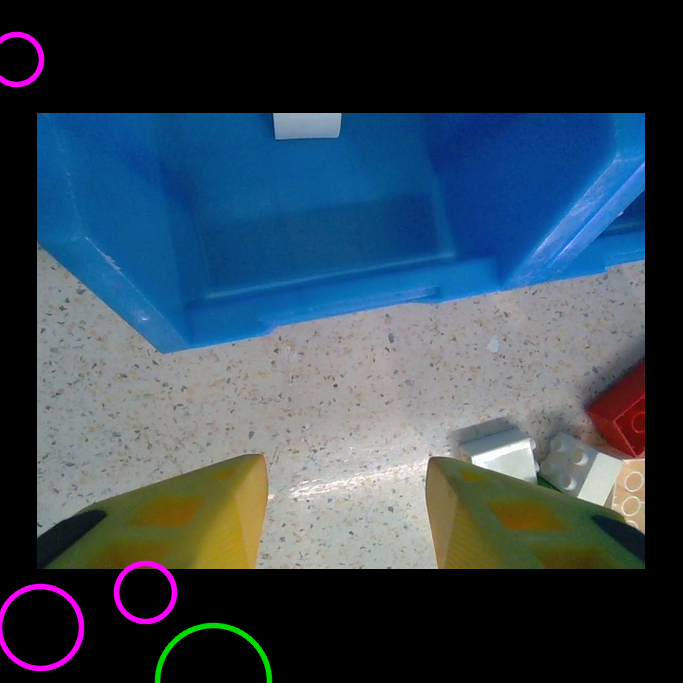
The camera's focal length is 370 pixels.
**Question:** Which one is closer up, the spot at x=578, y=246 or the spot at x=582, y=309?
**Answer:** The spot at x=578, y=246.

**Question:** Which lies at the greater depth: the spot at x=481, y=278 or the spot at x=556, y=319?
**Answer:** The spot at x=556, y=319.

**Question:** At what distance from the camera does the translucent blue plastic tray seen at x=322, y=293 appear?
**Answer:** 0.147 m.

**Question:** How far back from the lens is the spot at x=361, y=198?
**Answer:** 0.193 m.

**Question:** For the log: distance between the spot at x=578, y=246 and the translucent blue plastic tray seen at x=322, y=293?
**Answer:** 0.097 m.

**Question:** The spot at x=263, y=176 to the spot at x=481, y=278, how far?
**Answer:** 0.117 m.

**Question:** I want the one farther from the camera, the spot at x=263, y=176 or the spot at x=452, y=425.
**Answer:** The spot at x=452, y=425.

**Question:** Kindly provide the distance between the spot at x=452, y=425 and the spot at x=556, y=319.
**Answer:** 0.090 m.

